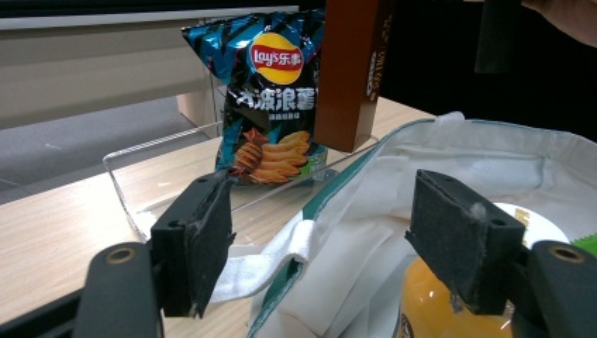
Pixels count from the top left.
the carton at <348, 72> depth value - 275 millimetres
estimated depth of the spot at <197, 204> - 77 millimetres
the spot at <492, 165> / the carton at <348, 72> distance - 154 millimetres
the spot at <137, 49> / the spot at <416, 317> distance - 1543 millimetres
